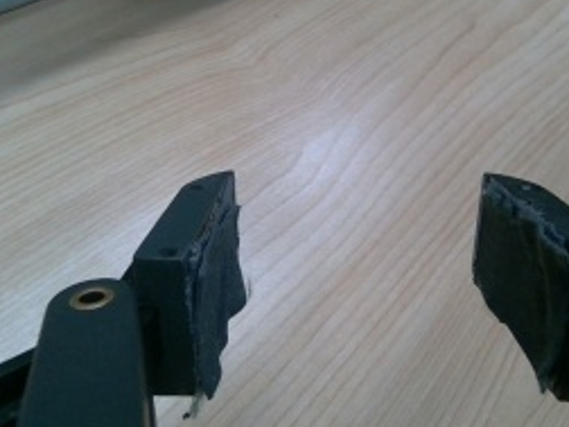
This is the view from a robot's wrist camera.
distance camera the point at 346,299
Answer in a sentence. From the lens, the point at 346,299 is about 18.6 cm away.
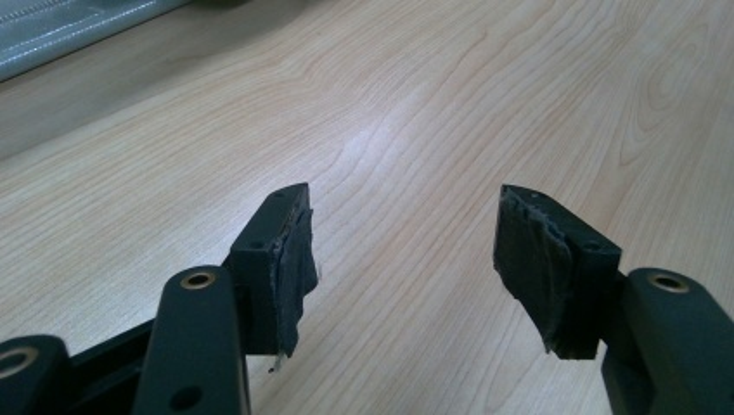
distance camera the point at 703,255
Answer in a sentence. From the lens, the point at 703,255 is about 23.1 cm away.
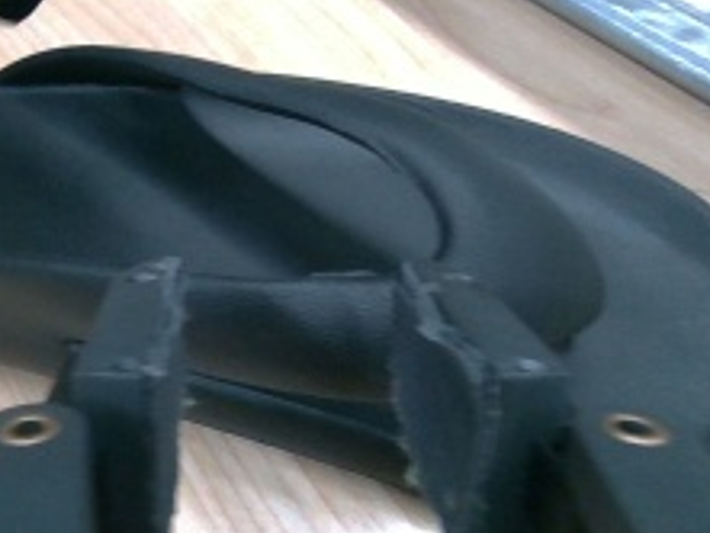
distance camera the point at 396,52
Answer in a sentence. From the lens, the point at 396,52 is about 25.6 cm away.
